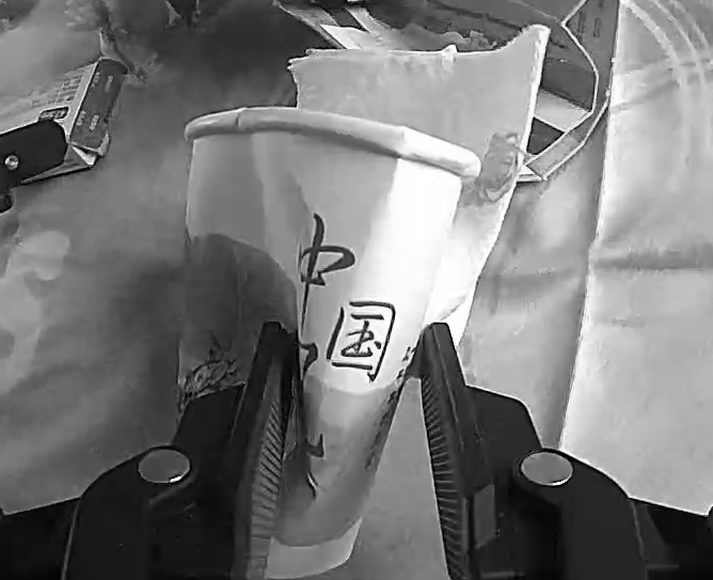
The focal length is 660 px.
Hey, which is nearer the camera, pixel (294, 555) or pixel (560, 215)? pixel (294, 555)
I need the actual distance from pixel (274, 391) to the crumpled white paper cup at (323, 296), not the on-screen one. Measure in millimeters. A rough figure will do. 18 millimetres
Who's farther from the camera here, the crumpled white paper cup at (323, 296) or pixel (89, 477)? pixel (89, 477)
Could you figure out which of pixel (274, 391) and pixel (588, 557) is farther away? pixel (274, 391)
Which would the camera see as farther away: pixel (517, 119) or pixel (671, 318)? pixel (671, 318)
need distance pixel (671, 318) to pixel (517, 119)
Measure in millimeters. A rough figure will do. 62 millimetres
